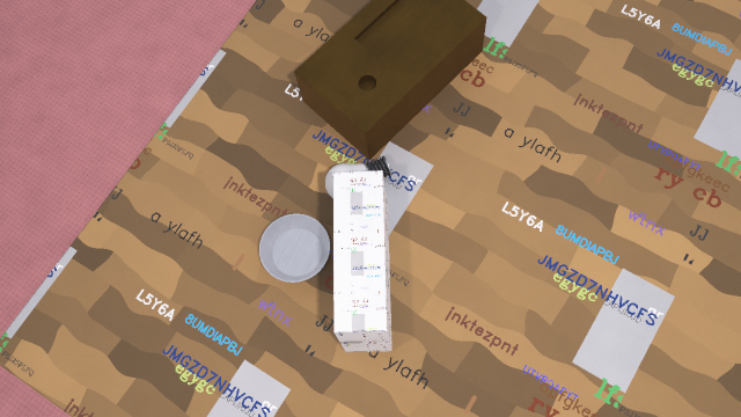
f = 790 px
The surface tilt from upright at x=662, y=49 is 90°.
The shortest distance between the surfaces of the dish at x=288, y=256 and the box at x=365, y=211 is 15 millimeters.
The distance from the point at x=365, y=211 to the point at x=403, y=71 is 194 millimeters.
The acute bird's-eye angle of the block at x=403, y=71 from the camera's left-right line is 45°.
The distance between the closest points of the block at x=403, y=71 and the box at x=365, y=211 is 64 millimeters.
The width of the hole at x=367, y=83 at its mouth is 21 millimeters.
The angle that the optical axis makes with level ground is 70°.
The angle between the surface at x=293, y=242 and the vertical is 90°.
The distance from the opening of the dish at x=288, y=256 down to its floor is 19 millimeters.
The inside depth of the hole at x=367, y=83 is 12 millimeters.
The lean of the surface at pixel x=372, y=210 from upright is 90°.
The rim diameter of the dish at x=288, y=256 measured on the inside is 78 millimeters.
